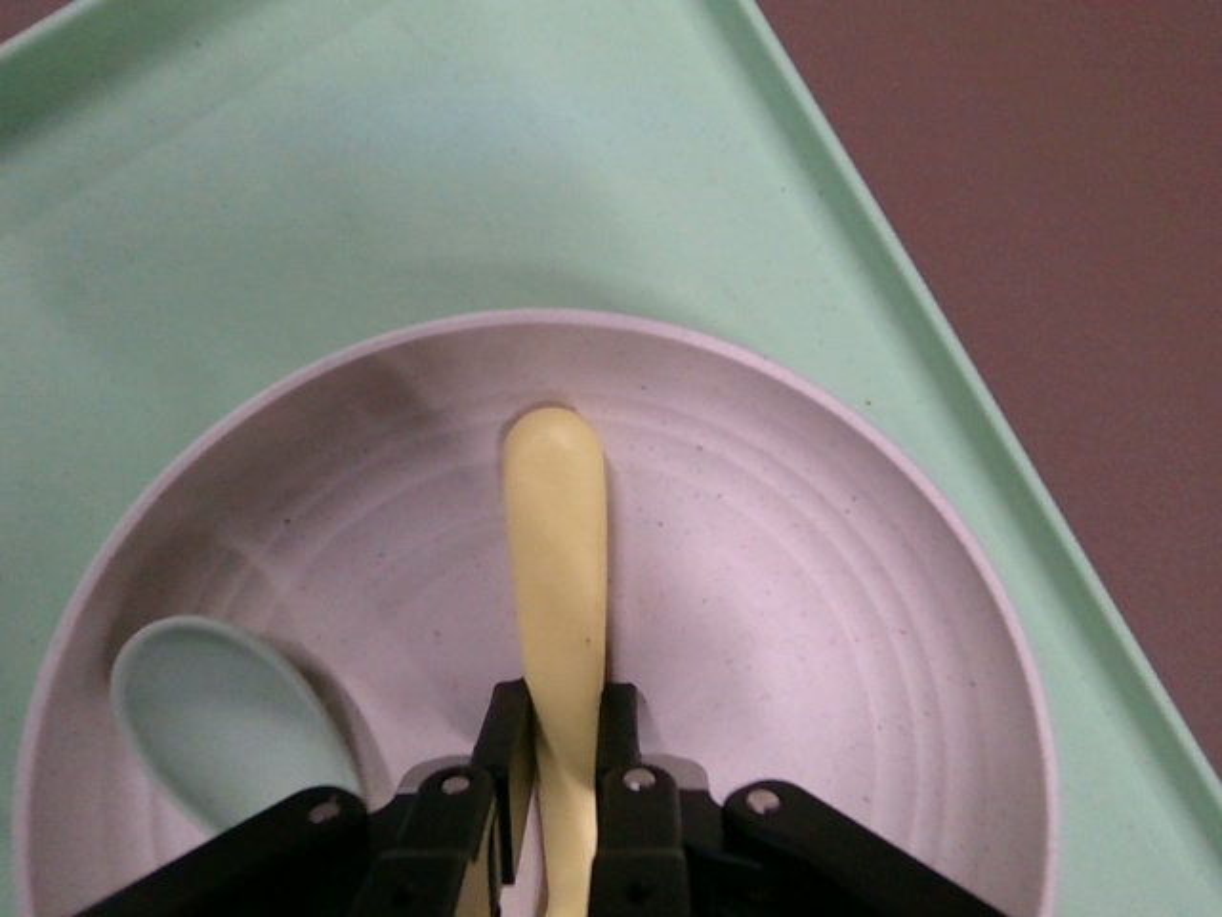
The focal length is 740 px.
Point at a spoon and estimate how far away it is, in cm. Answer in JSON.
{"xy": [218, 715], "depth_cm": 14.7}
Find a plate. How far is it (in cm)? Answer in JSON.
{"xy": [816, 631], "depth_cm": 16.2}
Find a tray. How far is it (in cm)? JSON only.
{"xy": [249, 190], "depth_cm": 15.9}
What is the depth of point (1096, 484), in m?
0.173
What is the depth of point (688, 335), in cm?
13.6
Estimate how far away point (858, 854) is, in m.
0.099
